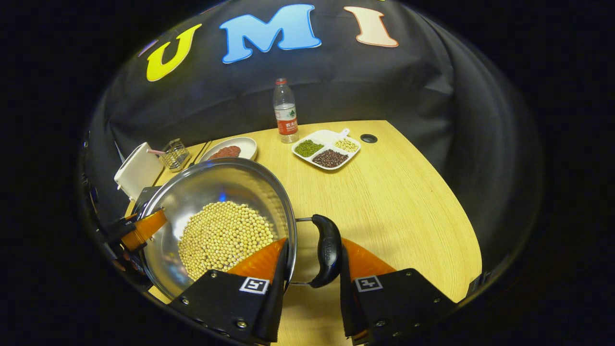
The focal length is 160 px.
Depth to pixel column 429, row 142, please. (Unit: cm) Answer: 50.1 cm
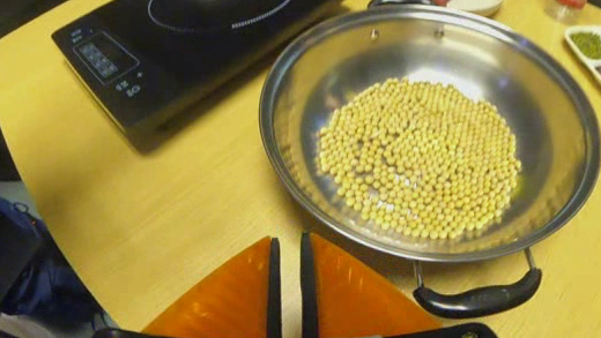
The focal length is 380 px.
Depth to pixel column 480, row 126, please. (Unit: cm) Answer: 30.4 cm
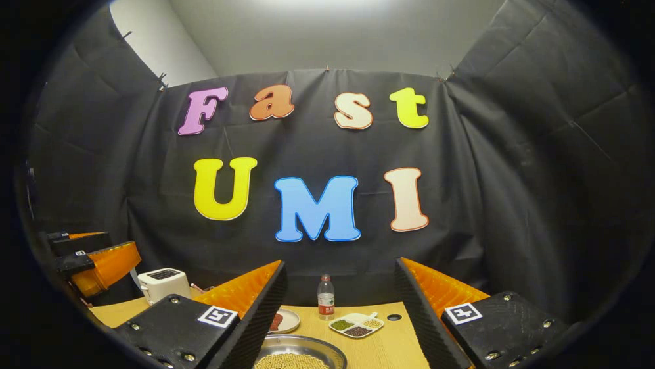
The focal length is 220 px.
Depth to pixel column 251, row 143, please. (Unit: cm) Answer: 91.6 cm
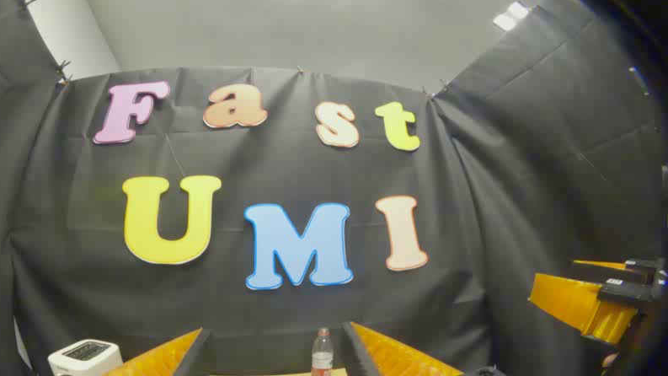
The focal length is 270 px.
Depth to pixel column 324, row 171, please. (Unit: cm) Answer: 105.7 cm
